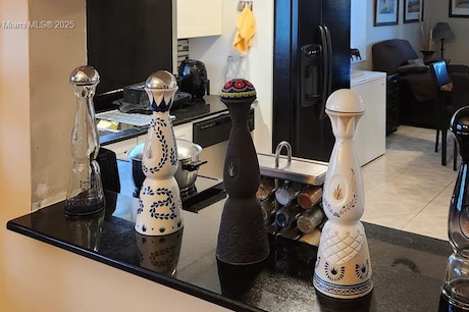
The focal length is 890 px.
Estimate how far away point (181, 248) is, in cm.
189.3
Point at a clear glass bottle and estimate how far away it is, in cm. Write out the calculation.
Pixel: (85, 149)
Opposite edges: (85, 66), (85, 215)
Size in pixels = 215 − 66 = 149 px
True size ≈ 34.8 cm
Distance = focal length × true size / size in pixels = 890 × 34.8 / 149 = 207.9 cm
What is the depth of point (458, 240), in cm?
158.1
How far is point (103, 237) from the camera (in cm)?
196.8
